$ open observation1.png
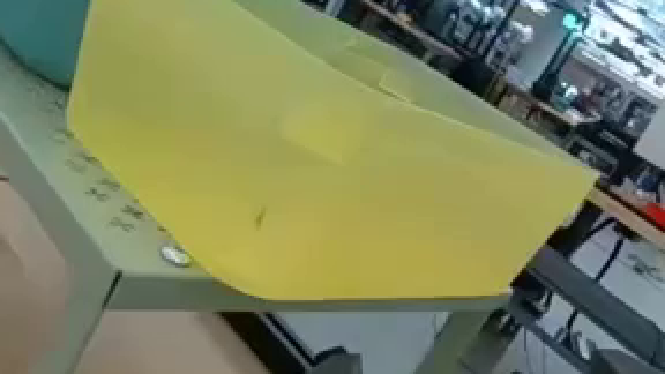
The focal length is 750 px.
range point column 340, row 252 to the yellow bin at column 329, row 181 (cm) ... 3
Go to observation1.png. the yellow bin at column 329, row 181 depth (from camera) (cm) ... 19
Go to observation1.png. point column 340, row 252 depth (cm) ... 21
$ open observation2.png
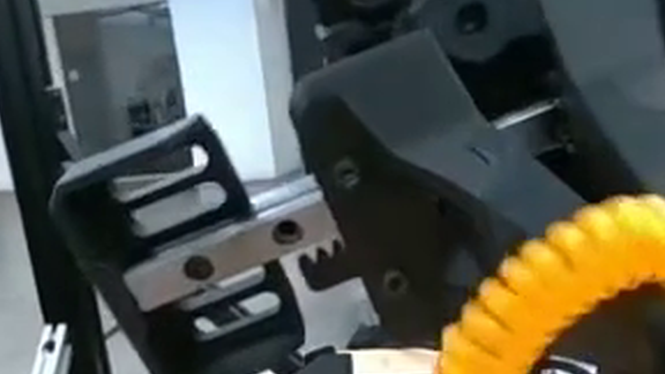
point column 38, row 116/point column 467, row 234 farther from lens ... point column 38, row 116
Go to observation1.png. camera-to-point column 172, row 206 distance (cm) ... 21
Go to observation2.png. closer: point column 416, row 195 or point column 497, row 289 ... point column 497, row 289
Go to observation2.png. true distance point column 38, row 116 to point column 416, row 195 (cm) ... 53
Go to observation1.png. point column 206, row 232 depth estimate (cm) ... 20
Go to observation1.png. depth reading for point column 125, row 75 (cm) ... 23
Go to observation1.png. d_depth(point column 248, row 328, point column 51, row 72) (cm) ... 23
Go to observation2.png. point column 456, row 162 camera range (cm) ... 12
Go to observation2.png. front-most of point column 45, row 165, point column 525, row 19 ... point column 525, row 19
